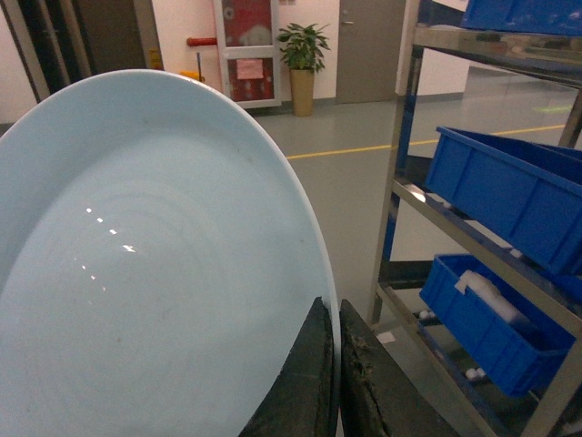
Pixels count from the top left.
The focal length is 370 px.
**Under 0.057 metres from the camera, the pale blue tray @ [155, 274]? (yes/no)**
No.

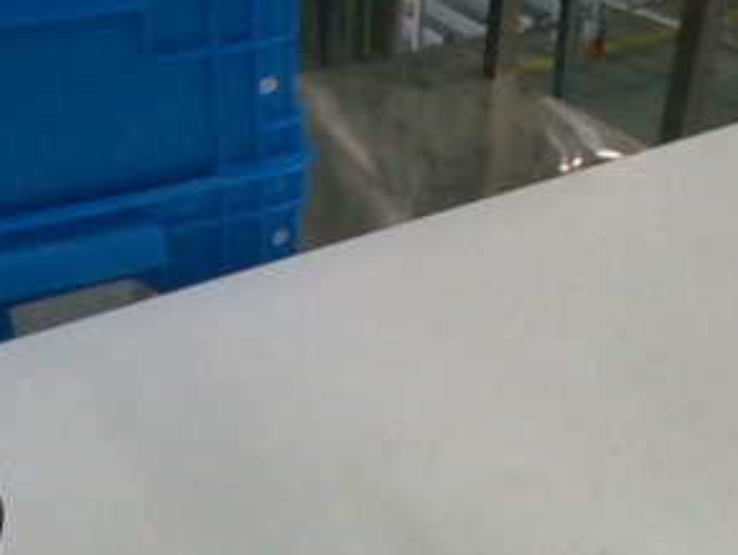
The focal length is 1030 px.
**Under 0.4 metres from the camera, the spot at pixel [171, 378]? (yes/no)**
No.

